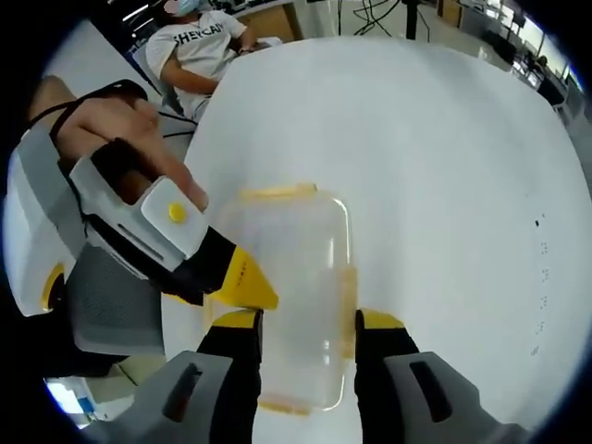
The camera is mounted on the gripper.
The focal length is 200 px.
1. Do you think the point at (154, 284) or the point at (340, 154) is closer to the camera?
the point at (154, 284)
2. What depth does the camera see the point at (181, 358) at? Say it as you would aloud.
five centimetres
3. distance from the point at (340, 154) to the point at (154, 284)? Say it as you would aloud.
twenty-three centimetres
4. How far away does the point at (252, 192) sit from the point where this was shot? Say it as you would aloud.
twenty-four centimetres
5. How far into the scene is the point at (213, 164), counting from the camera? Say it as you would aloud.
twenty-seven centimetres
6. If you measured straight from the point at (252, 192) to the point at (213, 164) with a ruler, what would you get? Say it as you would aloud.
ten centimetres
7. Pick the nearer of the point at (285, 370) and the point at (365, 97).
the point at (285, 370)
